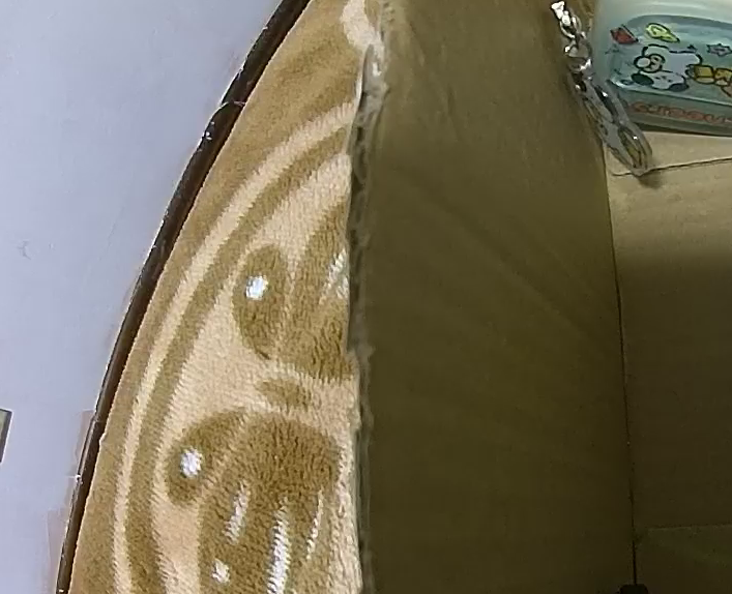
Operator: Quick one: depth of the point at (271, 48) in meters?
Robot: 1.183 meters.
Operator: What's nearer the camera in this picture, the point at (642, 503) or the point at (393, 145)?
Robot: The point at (393, 145).
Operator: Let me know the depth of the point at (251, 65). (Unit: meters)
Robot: 1.166 meters.
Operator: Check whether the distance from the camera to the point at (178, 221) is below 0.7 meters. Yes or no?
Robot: No.
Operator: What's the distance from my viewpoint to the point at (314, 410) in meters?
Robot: 0.231 meters.
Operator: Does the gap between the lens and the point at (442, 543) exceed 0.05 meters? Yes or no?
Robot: Yes.
